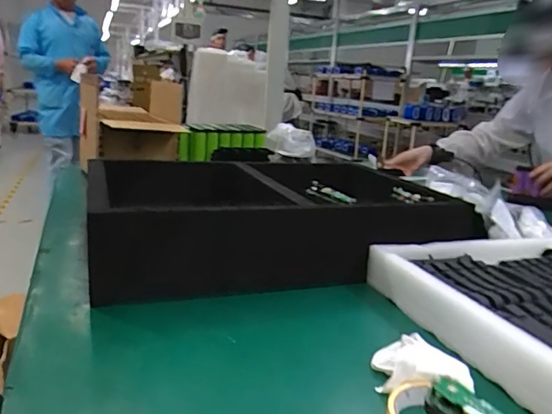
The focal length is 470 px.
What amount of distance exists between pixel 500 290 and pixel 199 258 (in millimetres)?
526

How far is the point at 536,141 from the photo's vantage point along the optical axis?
4.615ft

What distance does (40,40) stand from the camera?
2529 mm

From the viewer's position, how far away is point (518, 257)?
0.696 metres

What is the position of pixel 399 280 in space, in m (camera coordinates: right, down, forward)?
(0.160, 0.095, 0.607)

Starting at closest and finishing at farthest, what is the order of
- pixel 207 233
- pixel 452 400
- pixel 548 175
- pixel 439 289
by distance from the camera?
pixel 452 400 → pixel 439 289 → pixel 207 233 → pixel 548 175

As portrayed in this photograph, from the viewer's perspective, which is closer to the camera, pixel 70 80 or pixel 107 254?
pixel 107 254

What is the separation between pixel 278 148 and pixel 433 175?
453 millimetres

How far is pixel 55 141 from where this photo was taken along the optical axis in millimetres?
2581

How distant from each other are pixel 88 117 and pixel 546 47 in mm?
2173

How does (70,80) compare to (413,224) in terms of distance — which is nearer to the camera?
(413,224)

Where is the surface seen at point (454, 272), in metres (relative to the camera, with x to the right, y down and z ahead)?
(0.234, 0.086, 0.612)

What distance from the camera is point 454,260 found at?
66.3 centimetres

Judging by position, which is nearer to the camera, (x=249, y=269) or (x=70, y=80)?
(x=249, y=269)

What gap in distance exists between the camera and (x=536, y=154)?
1429 millimetres

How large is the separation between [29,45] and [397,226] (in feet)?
8.132

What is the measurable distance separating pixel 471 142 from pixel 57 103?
222.8 cm

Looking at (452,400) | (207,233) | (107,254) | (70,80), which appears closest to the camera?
(452,400)

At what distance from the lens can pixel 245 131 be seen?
4.123 ft

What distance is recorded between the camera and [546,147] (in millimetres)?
1369

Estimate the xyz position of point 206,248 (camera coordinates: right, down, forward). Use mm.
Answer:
(-131, 78, 872)

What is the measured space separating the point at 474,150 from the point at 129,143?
42.72 inches

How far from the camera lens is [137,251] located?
94.5 centimetres
